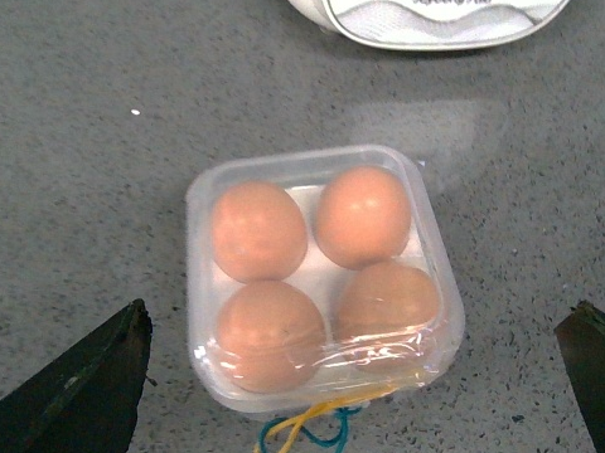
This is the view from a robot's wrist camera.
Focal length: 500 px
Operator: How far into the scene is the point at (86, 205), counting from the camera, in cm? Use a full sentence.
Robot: The point at (86, 205) appears at a camera distance of 27.0 cm.
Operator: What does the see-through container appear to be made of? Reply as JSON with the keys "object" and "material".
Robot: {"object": "see-through container", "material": "plastic"}
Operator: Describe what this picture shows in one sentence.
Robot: A clear container holding four brown eggs sits on a dark speckled surface, with a white object at the top edge, dark gripper fingers at the sides and yellow and teal strands near the bottom.
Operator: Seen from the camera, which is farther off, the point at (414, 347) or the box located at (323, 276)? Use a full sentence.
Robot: Depth comparison of the point at (414, 347) and the box located at (323, 276): the farther is the box located at (323, 276).
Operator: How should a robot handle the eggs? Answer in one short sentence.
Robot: Grip them gently, because their shells can crack easily.
